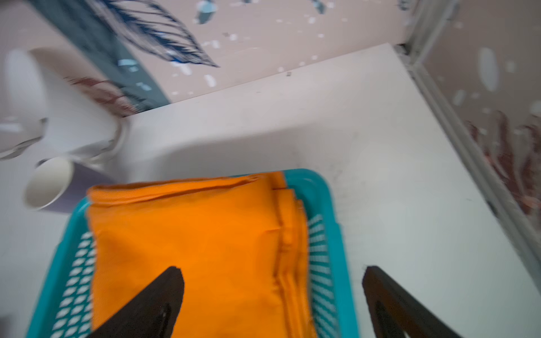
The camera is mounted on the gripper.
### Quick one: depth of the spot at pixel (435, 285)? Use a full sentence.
The spot at pixel (435, 285) is at a depth of 0.252 m.

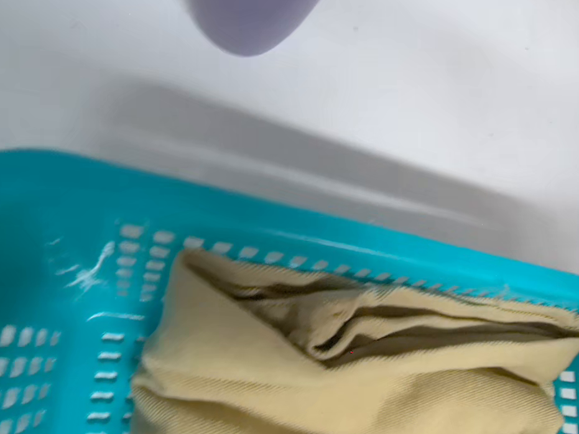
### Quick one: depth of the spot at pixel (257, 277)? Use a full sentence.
The spot at pixel (257, 277) is at a depth of 0.180 m.

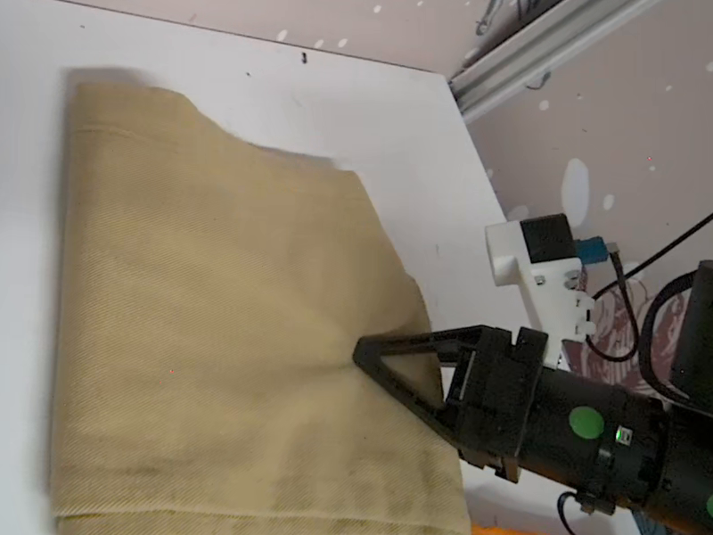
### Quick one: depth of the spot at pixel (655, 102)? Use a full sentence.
The spot at pixel (655, 102) is at a depth of 0.681 m.

